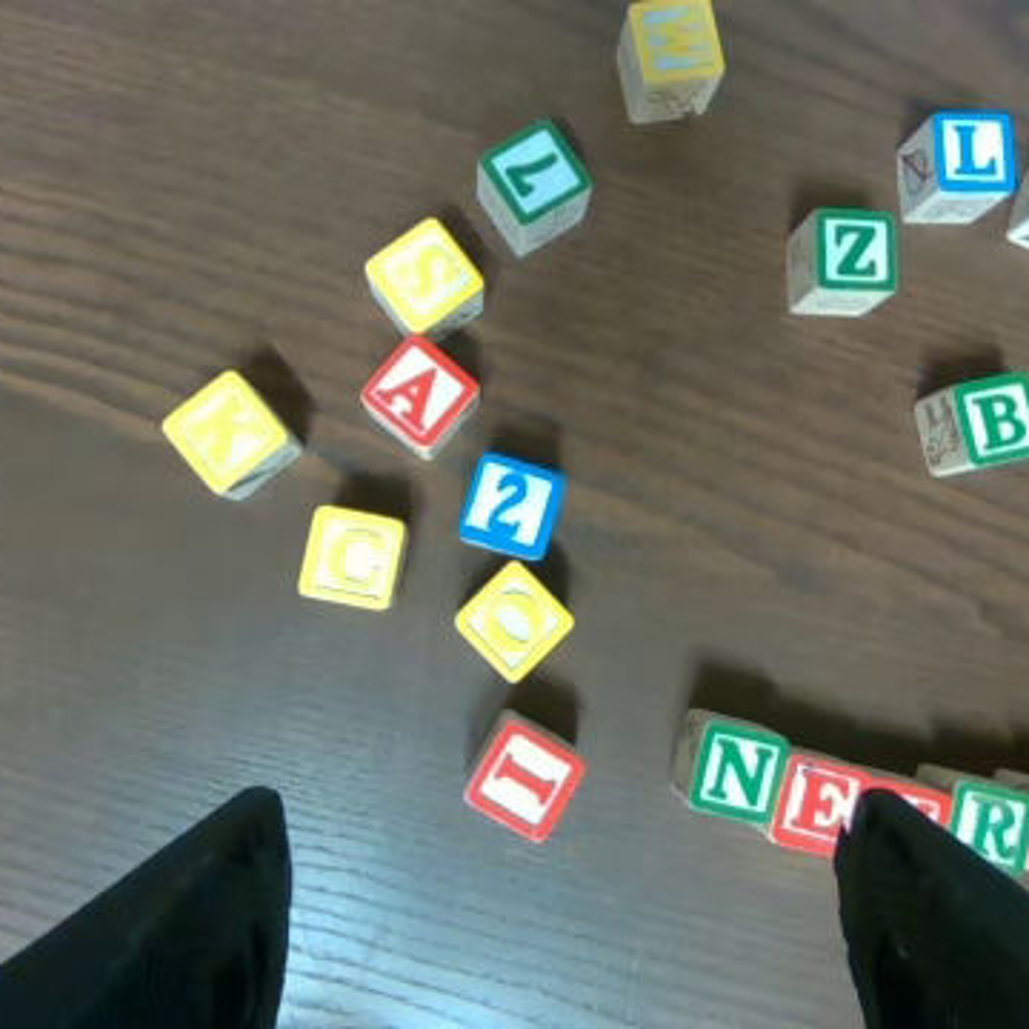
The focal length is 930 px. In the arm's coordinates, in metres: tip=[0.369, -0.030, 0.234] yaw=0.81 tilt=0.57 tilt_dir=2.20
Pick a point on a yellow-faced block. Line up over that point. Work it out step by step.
Yellow-faced block: at (515, 624)
Spot straight below the gripper: (476, 677)
Offset right in the image ≈ 0.012 m
Offset up in the image ≈ 0.020 m
Image right, in the arm's axes = (cos(yaw), sin(yaw)) = (cos(0.81), sin(0.81)) = (0.689, 0.724)
Image up, in the arm's axes = (-sin(yaw), cos(yaw)) = (-0.724, 0.689)
Move = offset right × image right + offset up × image up = 0.012 × (0.689, 0.724) + 0.020 × (-0.724, 0.689) = (-0.006, 0.022) m
Target = tip + move = (0.369, -0.030) + (-0.006, 0.022) = (0.363, -0.008) m
Length of the move = √((-0.006)² + 0.022²) = 0.023 m
Lined up before the move (within 0.02 m)? 0.023 ≥ 0.02, so no
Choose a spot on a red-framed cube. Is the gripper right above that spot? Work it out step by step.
Red-framed cube: at (421, 395)
Spot straight below the gripper: (476, 677)
Offset right in the image ≈ -0.020 m
Offset up in the image ≈ 0.095 m
Image right, in the arm's axes = (cos(yaw), sin(yaw)) = (cos(0.81), sin(0.81)) = (0.689, 0.724)
Image up, in the arm's axes = (-sin(yaw), cos(yaw)) = (-0.724, 0.689)
Move = offset right × image right + offset up × image up = -0.020 × (0.689, 0.724) + 0.095 × (-0.724, 0.689) = (-0.083, 0.051) m
Target = tip + move = (0.369, -0.030) + (-0.083, 0.051) = (0.286, 0.021) m
Length of the move = √((-0.083)² + 0.051²) = 0.097 m
Lined up (within 0.02 m)? 0.097 ≥ 0.02, so no
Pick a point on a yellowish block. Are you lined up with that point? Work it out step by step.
Yellowish block: at (421, 272)
Spot straight below the gripper: (476, 677)
Offset right in the image ≈ -0.021 m
Offset up in the image ≈ 0.137 m
Image right, in the arm's axes = (cos(yaw), sin(yaw)) = (cos(0.81), sin(0.81)) = (0.689, 0.724)
Image up, in the arm's axes = (-sin(yaw), cos(yaw)) = (-0.724, 0.689)
Move = offset right × image right + offset up × image up = -0.021 × (0.689, 0.724) + 0.137 × (-0.724, 0.689) = (-0.114, 0.079) m
Target = tip + move = (0.369, -0.030) + (-0.114, 0.079) = (0.255, 0.049) m
Length of the move = √((-0.114)² + 0.079²) = 0.139 m
Lined up (within 0.02 m)? 0.139 ≥ 0.02, so no
